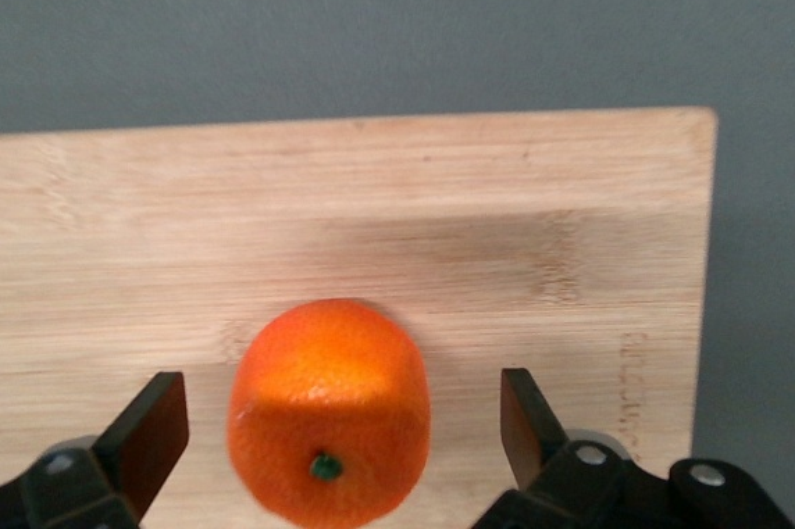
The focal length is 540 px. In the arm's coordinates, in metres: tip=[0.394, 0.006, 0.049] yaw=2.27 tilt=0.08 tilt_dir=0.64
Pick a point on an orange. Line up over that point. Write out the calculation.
Orange: at (330, 404)
Going straight down, the gripper lands at: (345, 405)
Offset right in the image ≈ -0.005 m
Offset up in the image ≈ 0.004 m
Image right, in the arm's axes = (cos(yaw), sin(yaw)) = (cos(2.27), sin(2.27)) = (-0.644, 0.765)
Image up, in the arm's axes = (-sin(yaw), cos(yaw)) = (-0.765, -0.644)
Move = offset right · image right + offset up · image up = -0.005 · (-0.644, 0.765) + 0.004 · (-0.765, -0.644) = (0.000, -0.006) m
Target = tip + move = (0.394, 0.006) + (0.000, -0.006) = (0.394, 0.000) m
Distance to move = √(0.000² + (-0.006)²) = 0.006 m
Lined up to begin with (within 0.02 m)? 0.006 < 0.02, so yes
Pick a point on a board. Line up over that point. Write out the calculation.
Board: at (534, 240)
Going straight down, the gripper lands at: (345, 405)
Offset right in the image ≈ 0.068 m
Offset up in the image ≈ 0.039 m
Image right, in the arm's axes = (cos(yaw), sin(yaw)) = (cos(2.27), sin(2.27)) = (-0.644, 0.765)
Image up, in the arm's axes = (-sin(yaw), cos(yaw)) = (-0.765, -0.644)
Move = offset right · image right + offset up · image up = 0.068 · (-0.644, 0.765) + 0.039 · (-0.765, -0.644) = (-0.074, 0.027) m
Target = tip + move = (0.394, 0.006) + (-0.074, 0.027) = (0.320, 0.033) m
Distance to move = √((-0.074)² + 0.027²) = 0.079 m
Lined up to begin with (within 0.02 m)? 0.079 ≥ 0.02, so no
